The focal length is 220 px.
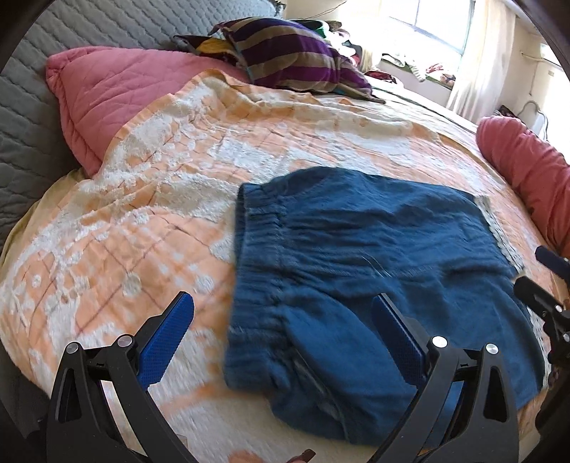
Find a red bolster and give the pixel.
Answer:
[527,177]

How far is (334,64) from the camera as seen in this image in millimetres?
554

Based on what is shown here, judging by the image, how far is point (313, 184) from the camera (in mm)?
263

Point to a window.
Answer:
[438,21]

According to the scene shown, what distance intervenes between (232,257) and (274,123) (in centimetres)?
32.3

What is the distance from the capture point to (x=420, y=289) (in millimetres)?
174

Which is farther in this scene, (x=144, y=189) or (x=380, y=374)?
(x=144, y=189)

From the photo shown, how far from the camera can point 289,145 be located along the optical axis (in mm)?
355

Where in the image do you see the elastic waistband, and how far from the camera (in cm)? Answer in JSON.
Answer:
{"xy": [257, 249], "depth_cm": 19.3}

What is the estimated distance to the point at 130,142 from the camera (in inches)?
9.89

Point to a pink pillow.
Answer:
(118, 95)

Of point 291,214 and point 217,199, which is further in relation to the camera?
point 217,199

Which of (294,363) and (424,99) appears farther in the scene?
(424,99)

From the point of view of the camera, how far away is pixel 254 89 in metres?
0.415

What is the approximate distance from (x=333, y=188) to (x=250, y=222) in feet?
0.360

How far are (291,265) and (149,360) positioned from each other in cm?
13.6

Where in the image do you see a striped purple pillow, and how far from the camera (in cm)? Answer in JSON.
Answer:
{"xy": [292, 57], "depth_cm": 44.8}

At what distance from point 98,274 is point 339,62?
83.4cm

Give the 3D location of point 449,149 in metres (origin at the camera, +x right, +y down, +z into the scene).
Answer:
(0.502, -0.257, 0.480)

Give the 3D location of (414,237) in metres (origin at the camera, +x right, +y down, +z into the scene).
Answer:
(0.163, 0.003, 0.236)

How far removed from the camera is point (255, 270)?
0.177 metres

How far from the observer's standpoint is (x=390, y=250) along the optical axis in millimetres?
212
